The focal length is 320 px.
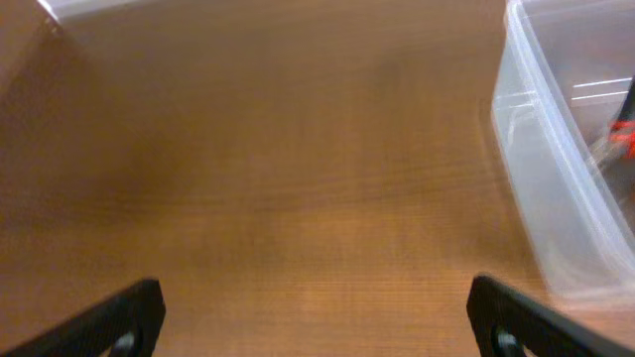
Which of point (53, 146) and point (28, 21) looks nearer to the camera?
point (53, 146)

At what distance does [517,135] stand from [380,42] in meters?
0.181

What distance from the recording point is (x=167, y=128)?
0.374m

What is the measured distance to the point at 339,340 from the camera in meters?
0.220

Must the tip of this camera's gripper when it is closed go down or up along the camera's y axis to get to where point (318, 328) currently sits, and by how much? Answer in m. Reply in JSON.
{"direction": "down", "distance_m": 0.072}

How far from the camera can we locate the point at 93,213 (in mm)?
332

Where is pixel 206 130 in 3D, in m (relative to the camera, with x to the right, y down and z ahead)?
(-0.125, -0.054, 0.356)

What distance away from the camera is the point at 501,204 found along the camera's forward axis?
0.241 metres

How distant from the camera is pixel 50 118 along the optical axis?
444 mm

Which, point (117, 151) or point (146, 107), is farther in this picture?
point (146, 107)

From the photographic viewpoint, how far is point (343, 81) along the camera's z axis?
0.345m

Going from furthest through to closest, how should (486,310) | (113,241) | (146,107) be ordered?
(146,107) > (113,241) > (486,310)

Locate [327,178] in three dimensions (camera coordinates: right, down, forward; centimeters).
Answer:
(0.8, 0.0, 28.8)

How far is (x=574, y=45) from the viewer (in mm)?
300

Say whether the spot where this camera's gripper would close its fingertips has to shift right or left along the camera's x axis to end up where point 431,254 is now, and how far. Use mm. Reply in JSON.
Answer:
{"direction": "right", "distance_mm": 82}

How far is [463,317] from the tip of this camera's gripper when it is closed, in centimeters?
16.0

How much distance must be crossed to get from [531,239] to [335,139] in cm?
17.7

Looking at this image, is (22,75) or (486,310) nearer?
(486,310)

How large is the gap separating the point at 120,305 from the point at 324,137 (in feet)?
0.830

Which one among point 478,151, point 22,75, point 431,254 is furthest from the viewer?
point 22,75

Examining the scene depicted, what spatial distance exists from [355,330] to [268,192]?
13.8 cm

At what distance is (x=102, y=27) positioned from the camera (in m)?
0.553

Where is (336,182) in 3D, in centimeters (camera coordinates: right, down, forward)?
(1.5, 0.3, 28.3)

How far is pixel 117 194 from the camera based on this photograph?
13.31 inches

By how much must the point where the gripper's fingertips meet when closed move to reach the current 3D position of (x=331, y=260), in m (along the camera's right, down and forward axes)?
(0.011, 0.029, 0.154)

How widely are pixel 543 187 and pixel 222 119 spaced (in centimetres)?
31.0

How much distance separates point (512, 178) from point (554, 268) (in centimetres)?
7.1
